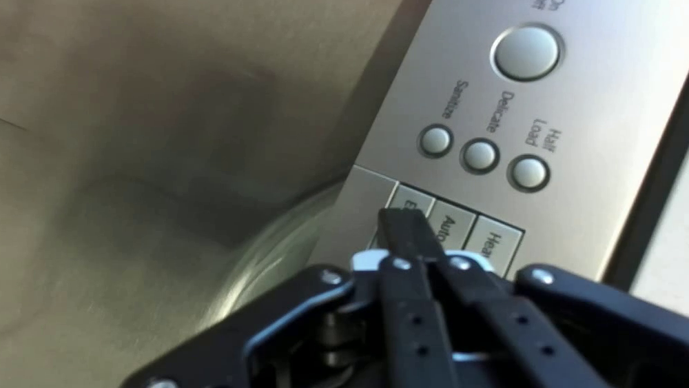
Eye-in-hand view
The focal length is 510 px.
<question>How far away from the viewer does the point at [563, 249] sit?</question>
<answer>About 16.9 centimeters.</answer>
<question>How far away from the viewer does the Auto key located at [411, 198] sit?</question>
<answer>About 18.7 centimeters.</answer>
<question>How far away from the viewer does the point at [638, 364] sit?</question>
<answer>About 10.8 centimeters.</answer>
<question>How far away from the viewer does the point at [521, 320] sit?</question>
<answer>About 10.0 centimeters.</answer>
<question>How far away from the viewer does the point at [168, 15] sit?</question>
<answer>About 76.9 centimeters.</answer>
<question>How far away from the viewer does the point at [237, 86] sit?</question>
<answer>About 71.1 centimeters.</answer>
